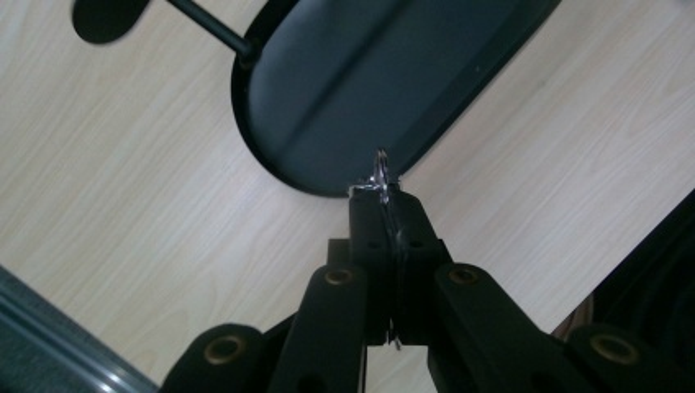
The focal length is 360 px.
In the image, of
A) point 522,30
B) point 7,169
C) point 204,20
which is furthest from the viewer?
point 7,169

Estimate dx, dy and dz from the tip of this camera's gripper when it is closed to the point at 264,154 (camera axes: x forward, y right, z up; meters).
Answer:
(0.172, -0.076, 0.041)

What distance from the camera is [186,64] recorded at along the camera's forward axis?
0.279 metres

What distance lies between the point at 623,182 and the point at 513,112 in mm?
108

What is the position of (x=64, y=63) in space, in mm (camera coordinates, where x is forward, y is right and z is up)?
(280, -224, 106)

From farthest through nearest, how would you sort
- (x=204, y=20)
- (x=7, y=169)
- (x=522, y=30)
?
(x=7, y=169) → (x=522, y=30) → (x=204, y=20)

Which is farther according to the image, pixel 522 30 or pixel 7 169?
pixel 7 169

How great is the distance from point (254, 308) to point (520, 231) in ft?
0.762

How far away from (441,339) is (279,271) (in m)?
0.240

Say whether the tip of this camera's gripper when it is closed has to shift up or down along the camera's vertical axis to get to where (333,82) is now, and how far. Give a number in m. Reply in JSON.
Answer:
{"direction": "up", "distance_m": 0.097}

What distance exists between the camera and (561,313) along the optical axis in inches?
11.84

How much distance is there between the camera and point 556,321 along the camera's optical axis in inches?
11.88

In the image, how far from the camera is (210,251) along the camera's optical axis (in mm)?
298

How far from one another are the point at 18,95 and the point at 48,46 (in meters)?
0.047

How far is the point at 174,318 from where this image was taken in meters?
0.308

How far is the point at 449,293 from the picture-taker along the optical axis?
67 millimetres

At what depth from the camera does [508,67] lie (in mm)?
276

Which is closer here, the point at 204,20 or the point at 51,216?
the point at 204,20

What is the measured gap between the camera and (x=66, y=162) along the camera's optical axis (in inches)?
11.45

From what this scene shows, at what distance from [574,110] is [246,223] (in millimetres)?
278

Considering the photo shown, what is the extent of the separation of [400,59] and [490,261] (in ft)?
0.588

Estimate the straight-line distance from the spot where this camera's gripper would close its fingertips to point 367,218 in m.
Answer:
0.017

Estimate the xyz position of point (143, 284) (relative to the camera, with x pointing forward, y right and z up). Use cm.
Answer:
(30.4, -17.6, -7.5)

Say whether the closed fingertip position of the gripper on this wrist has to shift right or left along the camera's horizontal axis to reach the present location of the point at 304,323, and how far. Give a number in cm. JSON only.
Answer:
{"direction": "left", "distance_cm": 1.7}

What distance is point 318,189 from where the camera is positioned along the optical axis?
0.951 feet

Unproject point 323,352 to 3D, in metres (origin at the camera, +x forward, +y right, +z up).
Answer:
(0.053, -0.004, -0.024)

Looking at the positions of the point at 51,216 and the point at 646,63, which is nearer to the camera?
the point at 646,63
